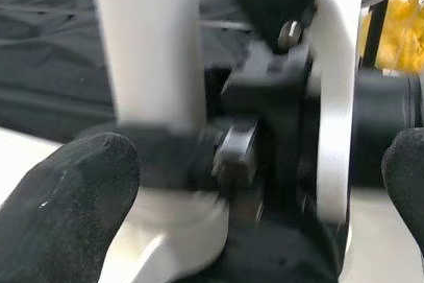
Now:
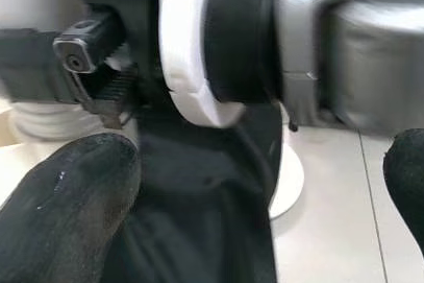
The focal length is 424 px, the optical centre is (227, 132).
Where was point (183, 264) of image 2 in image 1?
out of view
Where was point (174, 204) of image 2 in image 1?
[248, 279]
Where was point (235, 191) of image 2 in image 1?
[307, 272]
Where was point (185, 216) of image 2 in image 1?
out of view
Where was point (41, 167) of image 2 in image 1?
on the gripper
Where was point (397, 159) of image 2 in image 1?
on the gripper
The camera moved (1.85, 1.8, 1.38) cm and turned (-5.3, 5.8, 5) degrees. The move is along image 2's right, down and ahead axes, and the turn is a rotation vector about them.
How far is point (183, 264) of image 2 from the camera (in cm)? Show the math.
In image 1: out of view, so can't triangulate
Depth ≈ 17.3 cm
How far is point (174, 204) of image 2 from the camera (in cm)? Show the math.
In image 1: (248, 279)
Lens distortion: small
Corrected for the turn = (248, 279) rotated by (5.3, -5.8, -5) degrees = (216, 236)
Shift in x = 216 − 174 = 42 px
Pixels from centre = 216 − 227 = -11 px
Depth = (focal length × move right − pixels from centre × move ahead) / shift = (424 × 1.85 − (-11) × 1.38) / 42 = (784.4 − (-15.18)) / 42 = 799.58 / 42 = 19.0 cm
